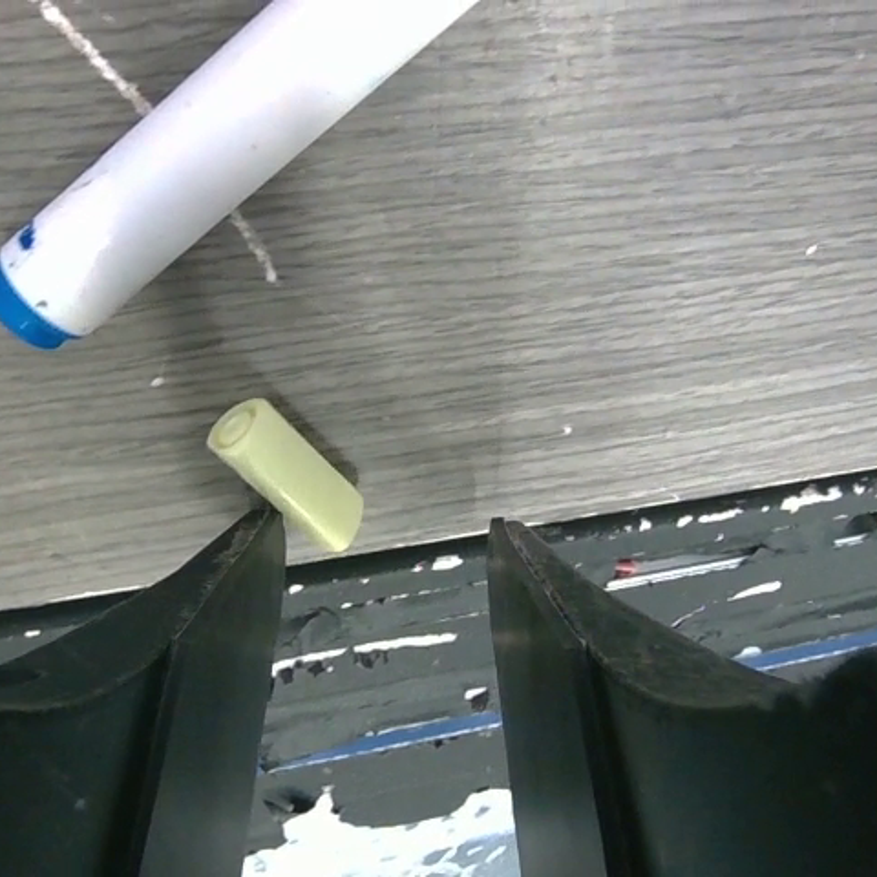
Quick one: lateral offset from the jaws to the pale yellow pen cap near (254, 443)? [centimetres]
left: 2.0 cm

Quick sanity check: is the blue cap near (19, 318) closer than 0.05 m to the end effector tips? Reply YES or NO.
NO

